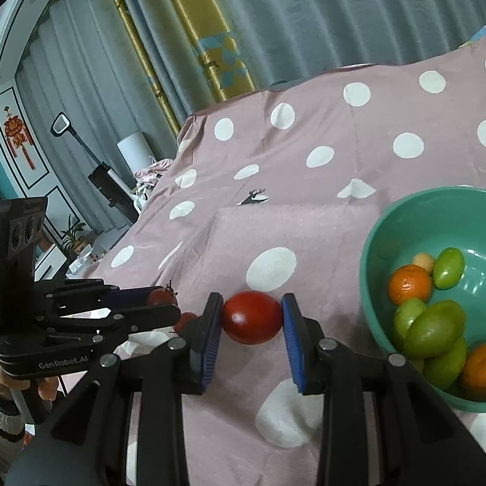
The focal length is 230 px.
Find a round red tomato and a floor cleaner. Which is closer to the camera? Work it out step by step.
Round red tomato: pixel (250, 317), depth: about 10.3 cm
Floor cleaner: pixel (101, 172), depth: about 118.2 cm
Compare the depths: 10.3 < 118.2
Closer: round red tomato
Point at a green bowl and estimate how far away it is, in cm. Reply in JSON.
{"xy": [373, 236], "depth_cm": 16.7}
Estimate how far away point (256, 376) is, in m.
0.187
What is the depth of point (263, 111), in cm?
54.2
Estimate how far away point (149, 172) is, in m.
0.781
